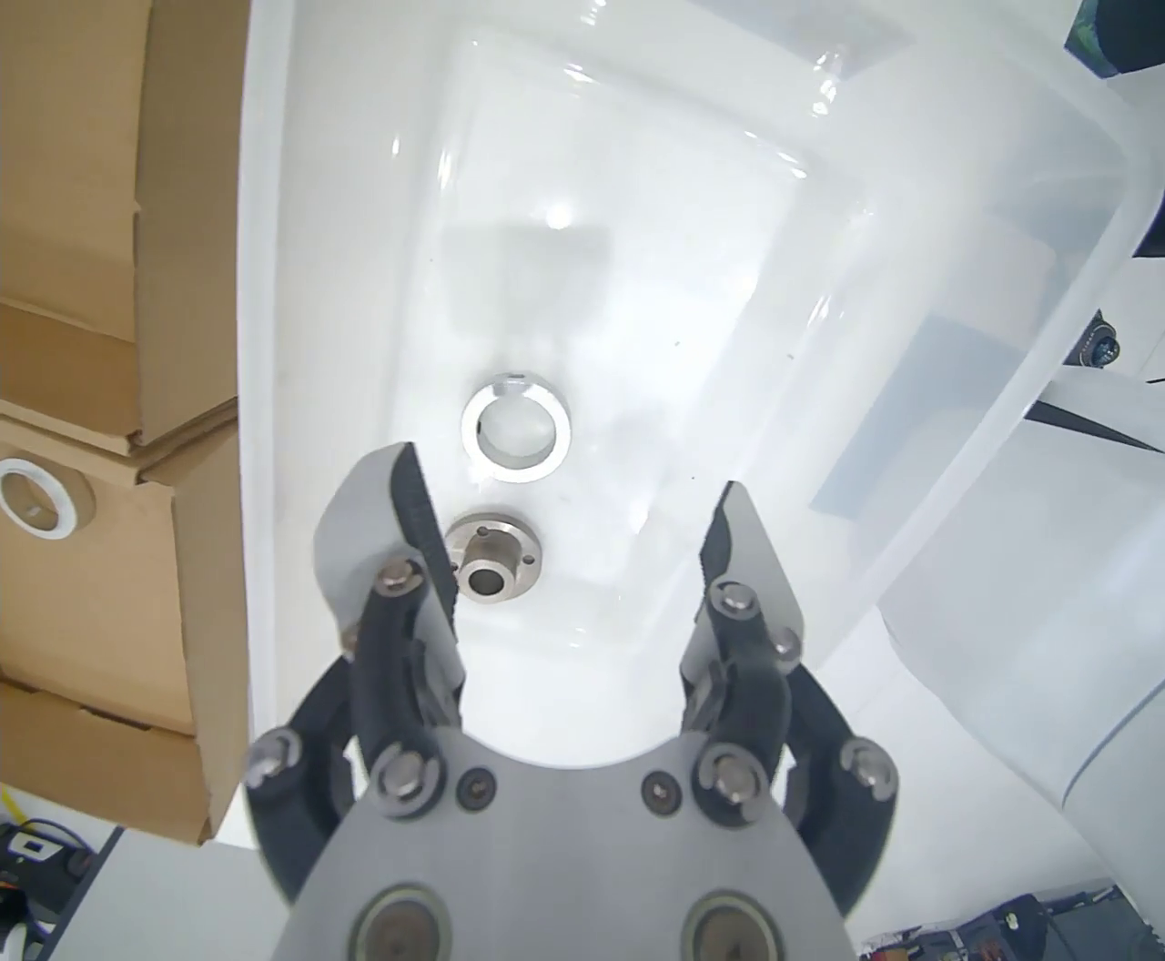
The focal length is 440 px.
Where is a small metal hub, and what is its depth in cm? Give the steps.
Location: (495, 555)
Edges: (483, 513), (509, 598)
Size in pixels = √((509 − 483)² + (598 − 513)²) = 89 px
True size ≈ 4.7 cm
Distance from the camera = focal length × true size ÷ size in pixels = 440 × 4.7 ÷ 89 = 23.2 cm
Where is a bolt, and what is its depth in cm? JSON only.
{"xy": [277, 752], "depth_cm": 6.8}
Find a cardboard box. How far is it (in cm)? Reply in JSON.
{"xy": [159, 325], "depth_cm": 13.0}
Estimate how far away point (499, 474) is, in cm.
20.6
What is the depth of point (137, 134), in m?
0.10
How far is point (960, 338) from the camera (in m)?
0.19
